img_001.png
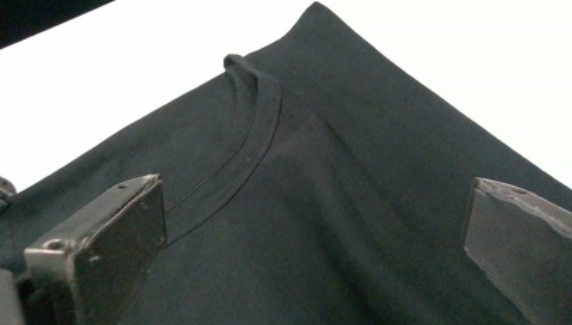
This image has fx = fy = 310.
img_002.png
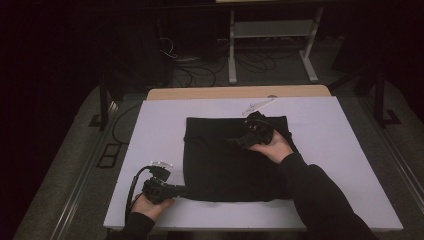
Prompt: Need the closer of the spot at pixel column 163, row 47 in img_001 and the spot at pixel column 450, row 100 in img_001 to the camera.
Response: spot at pixel column 450, row 100 in img_001

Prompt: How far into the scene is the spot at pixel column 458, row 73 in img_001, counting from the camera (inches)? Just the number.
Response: 9.2

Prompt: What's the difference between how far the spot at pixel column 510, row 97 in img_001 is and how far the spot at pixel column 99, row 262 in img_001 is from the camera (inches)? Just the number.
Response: 6.2

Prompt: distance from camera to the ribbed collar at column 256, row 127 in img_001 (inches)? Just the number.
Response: 9.1

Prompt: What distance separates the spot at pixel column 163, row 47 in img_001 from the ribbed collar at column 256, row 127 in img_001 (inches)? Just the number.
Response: 5.8

